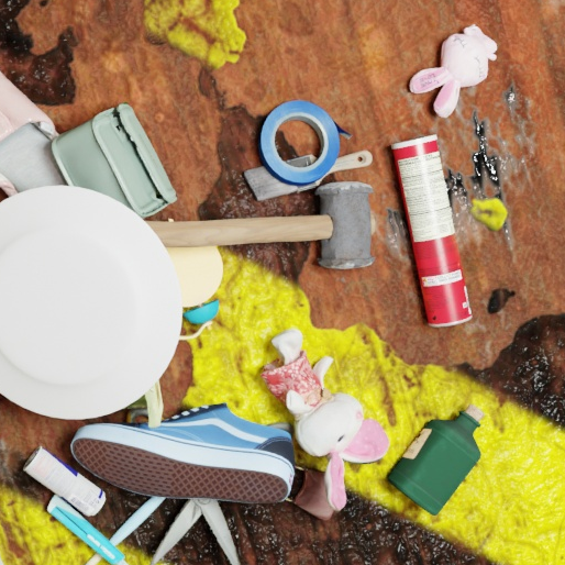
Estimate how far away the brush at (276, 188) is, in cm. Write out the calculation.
Opposite edges: (249, 186), (372, 156)
Real size parallel to the image plane ≈ 14.5 cm
Size in pixels = √((372 - 249)² + (186 - 156)²) = 127 px
Focal length ≈ 1010 px
Distance from the camera = focal length · real size / size in pixels = 1010 · 14.5 / 127 = 115.3 cm
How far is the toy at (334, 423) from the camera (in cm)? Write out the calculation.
Opposite edges: (292, 328), (341, 509)
Real size parallel to the image plane ≈ 21.1 cm
Size in pixels = √((341 - 292)² + (509 - 328)²) = 188 px
Distance from the camera = focal length · real size / size in pixels = 1010 · 21.1 / 188 = 113.4 cm
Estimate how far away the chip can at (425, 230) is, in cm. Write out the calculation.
Opposite edges: (413, 138), (452, 326)
Real size parallel to the image plane ≈ 22.0 cm
Size in pixels = √((452 - 413)² + (326 - 138)²) = 192 px
Distance from the camera = focal length · real size / size in pixels = 1010 · 22.0 / 192 = 115.7 cm
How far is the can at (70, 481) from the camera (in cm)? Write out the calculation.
Opposite edges: (29, 456), (101, 508)
Real size parallel to the image plane ≈ 9.8 cm
Size in pixels = √((101 - 29)² + (508 - 456)²) = 89 px
Distance from the camera = focal length · real size / size in pixels = 1010 · 9.8 / 89 = 111.2 cm
